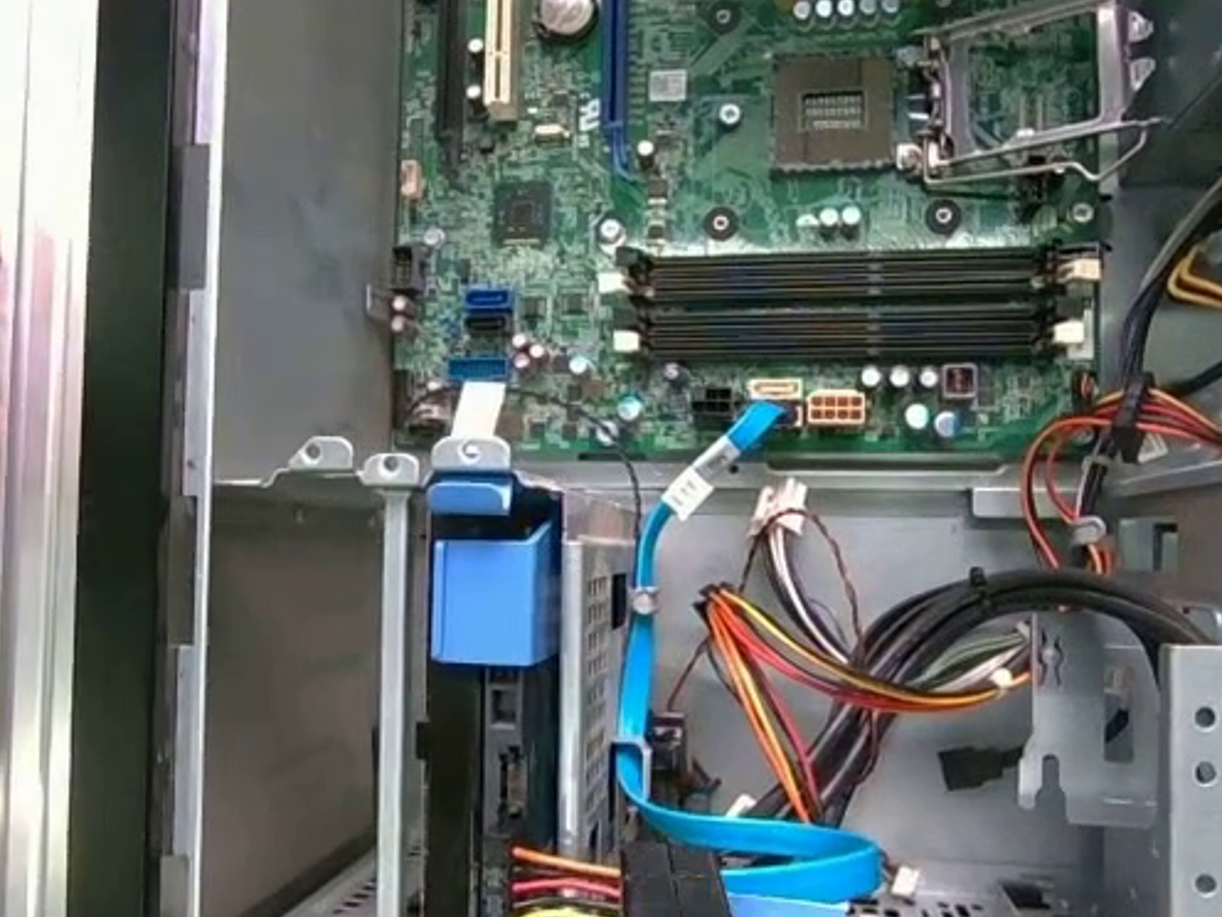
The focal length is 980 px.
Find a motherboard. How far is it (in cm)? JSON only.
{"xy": [676, 210], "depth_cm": 34.2}
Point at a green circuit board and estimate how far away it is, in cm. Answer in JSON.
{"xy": [506, 205], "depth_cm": 35.2}
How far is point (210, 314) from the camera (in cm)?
20.7
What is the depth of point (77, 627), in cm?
20.3
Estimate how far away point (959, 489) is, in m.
0.33
